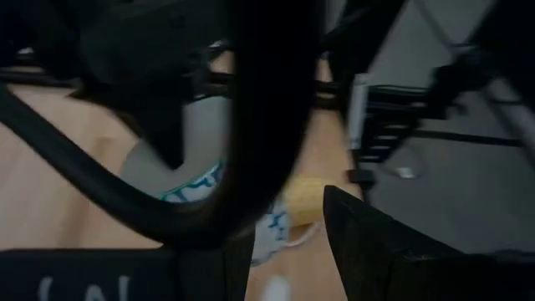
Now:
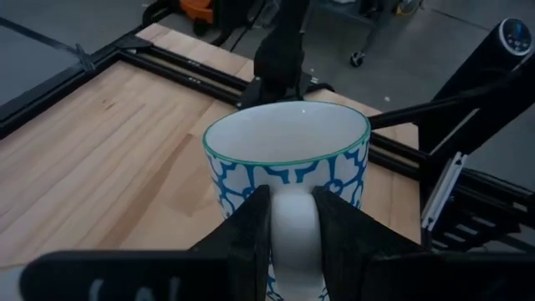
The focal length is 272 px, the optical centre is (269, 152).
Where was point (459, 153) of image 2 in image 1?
[357, 74]
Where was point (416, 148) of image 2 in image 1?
[329, 80]
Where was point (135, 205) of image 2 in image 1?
[68, 228]
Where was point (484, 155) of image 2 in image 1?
[394, 69]
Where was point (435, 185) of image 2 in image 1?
[349, 108]
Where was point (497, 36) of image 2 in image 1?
out of view
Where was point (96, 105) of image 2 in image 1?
out of view
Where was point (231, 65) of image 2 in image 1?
hidden
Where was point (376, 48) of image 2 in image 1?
out of view
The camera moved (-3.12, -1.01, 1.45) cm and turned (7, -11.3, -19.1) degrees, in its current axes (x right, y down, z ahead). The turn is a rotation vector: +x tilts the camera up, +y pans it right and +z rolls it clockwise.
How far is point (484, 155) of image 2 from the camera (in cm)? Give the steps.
Match in image 1: (394, 69)
Lens distortion: small
With the camera's turn undone = (394, 69) rotated by (-7, 11.3, 19.1) degrees = (480, 155)
Shift in x = 480 - 484 = -4 px, too small to triangulate
Depth ≈ 212.6 cm
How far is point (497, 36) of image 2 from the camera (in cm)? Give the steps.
Match in image 1: out of view, so can't triangulate
Depth ≈ 85.3 cm
